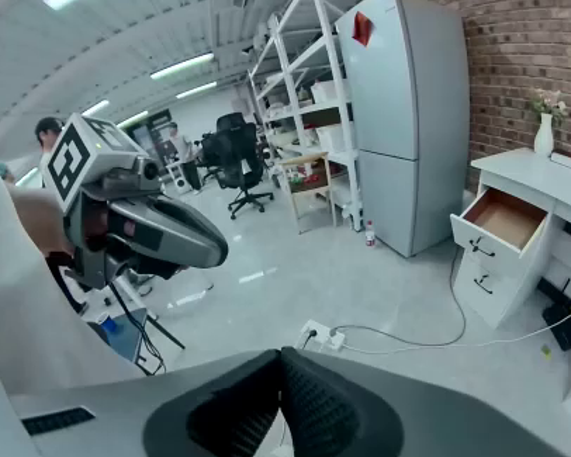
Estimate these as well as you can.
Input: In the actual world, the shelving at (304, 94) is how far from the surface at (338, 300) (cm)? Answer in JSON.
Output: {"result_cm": 255.1}
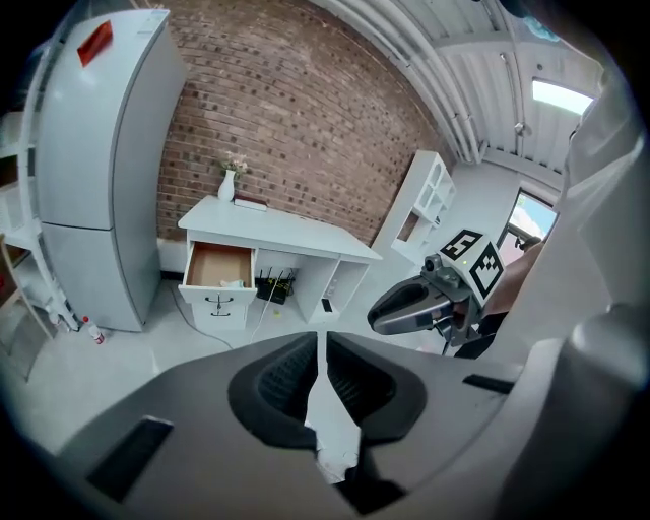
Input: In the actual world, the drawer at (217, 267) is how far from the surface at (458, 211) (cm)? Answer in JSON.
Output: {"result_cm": 357.0}
